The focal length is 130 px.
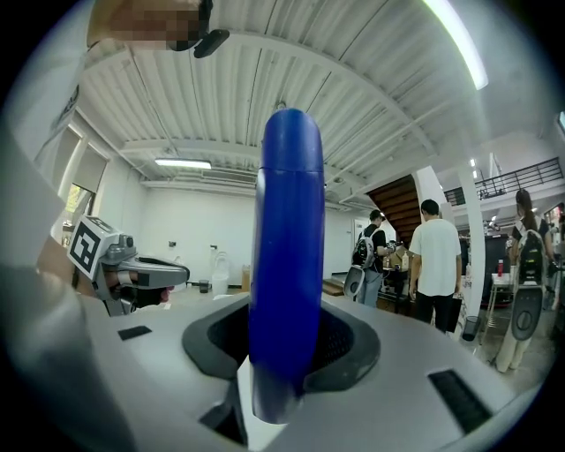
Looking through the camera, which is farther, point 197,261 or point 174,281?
point 197,261

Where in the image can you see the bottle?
(284, 266)

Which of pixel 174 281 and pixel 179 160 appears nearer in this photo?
pixel 174 281

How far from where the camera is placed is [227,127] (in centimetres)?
168.1

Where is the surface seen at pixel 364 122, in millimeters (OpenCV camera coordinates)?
(1132, -1454, 1413)

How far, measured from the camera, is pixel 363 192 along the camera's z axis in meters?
3.081

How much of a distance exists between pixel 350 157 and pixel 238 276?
3787 mm

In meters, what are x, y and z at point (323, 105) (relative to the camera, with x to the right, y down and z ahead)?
(0.502, -1.503, 1.286)

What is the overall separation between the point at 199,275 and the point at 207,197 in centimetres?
209.5

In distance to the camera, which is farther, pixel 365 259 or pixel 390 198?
pixel 390 198

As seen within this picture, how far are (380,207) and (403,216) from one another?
0.709m

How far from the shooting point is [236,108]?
1358mm

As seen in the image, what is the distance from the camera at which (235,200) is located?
349.8 cm

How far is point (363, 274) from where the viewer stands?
1517 mm

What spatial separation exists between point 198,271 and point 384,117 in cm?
478.7

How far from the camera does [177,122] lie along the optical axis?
54.73 inches

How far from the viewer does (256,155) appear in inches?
83.70

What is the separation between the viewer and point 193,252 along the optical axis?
119.61 inches
